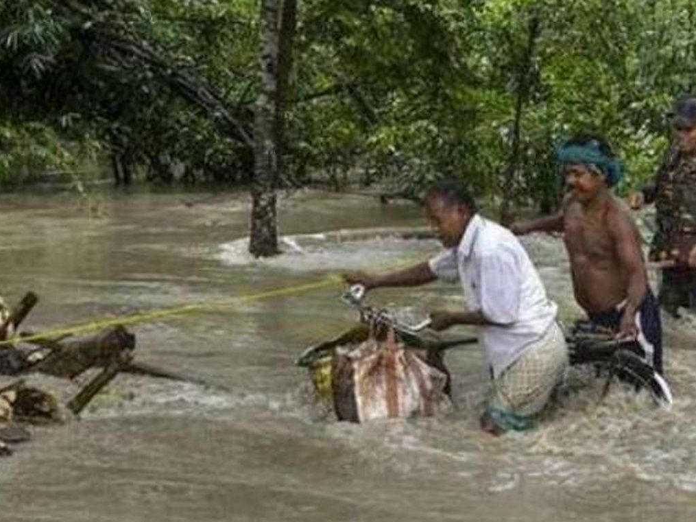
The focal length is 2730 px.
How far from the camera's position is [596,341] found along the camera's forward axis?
1180 cm

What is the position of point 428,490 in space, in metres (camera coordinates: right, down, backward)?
(0.30, 0.86, -10.24)

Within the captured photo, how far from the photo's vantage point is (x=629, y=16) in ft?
87.6

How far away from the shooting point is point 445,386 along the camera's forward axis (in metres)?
12.2

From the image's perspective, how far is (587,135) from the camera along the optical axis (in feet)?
39.1

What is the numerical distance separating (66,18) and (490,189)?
5013mm

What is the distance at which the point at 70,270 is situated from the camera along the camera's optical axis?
21487mm

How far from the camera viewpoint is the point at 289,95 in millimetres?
31753

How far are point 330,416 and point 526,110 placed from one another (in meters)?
15.3

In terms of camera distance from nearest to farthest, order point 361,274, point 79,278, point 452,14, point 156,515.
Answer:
point 156,515
point 361,274
point 79,278
point 452,14

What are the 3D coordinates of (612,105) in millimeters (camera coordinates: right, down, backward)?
(2592, -1524, -26679)

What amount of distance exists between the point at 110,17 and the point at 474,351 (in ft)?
54.9

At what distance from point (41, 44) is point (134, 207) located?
14.4 feet

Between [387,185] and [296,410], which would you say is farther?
[387,185]

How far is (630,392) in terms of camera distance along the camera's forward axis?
470 inches

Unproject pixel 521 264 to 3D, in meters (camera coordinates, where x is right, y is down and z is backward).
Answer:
(0.72, 0.01, -11.30)

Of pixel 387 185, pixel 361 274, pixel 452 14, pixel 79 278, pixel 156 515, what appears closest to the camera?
pixel 156 515

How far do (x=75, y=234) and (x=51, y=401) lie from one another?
15.1m

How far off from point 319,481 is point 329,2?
12.9 meters

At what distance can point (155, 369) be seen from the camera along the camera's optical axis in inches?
514

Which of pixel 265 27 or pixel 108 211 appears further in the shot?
pixel 108 211

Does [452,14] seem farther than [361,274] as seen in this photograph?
Yes

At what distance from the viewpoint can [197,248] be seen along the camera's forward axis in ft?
80.8
